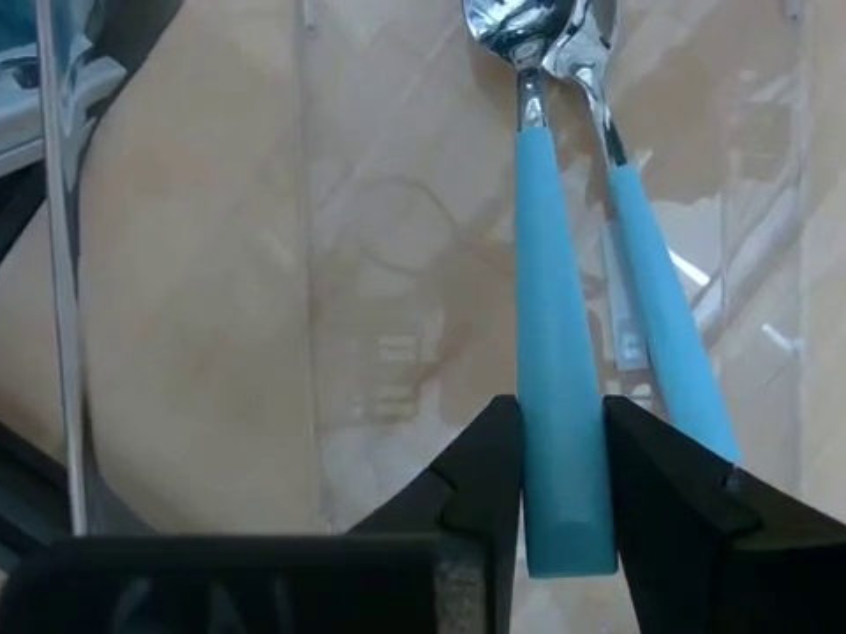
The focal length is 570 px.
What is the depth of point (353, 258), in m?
0.171
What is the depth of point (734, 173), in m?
0.169
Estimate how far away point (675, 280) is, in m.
0.159
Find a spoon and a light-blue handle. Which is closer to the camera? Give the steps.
Spoon: at (577, 58), depth ≈ 16.1 cm
Light-blue handle: at (568, 520), depth ≈ 8.3 cm
Comparison: 8.3 < 16.1
Closer: light-blue handle
